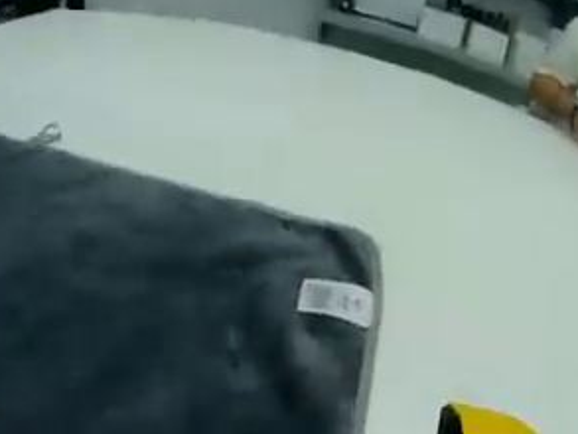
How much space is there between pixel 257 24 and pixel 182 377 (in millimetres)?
2696

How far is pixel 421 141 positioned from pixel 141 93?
0.40 m

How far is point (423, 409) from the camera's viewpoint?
0.23m

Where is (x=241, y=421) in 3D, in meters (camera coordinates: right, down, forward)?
(-0.020, 0.105, 0.196)

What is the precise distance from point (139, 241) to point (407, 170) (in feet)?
1.08

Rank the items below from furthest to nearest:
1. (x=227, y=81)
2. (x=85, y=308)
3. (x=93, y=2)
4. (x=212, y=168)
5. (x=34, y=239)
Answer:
(x=93, y=2) > (x=227, y=81) > (x=212, y=168) > (x=34, y=239) > (x=85, y=308)

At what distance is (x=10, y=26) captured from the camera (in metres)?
0.85

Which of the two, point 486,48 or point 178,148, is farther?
point 486,48

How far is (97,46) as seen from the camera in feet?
2.35

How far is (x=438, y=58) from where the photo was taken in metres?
2.31

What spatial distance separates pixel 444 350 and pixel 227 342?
0.15 metres

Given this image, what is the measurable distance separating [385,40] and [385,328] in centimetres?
236.9

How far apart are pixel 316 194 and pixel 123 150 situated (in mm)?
199

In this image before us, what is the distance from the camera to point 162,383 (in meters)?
0.20

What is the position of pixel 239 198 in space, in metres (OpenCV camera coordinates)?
(-0.043, -0.016, 0.368)

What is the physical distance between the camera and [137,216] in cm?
30.9

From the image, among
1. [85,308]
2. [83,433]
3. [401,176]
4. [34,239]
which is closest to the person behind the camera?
[83,433]

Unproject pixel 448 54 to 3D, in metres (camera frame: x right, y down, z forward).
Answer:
(0.880, -0.826, 1.972)

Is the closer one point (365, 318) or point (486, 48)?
point (365, 318)

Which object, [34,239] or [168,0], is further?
[168,0]

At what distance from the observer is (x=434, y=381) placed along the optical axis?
250 millimetres

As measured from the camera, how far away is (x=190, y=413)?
0.19 meters

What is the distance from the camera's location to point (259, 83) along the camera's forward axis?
0.64 meters
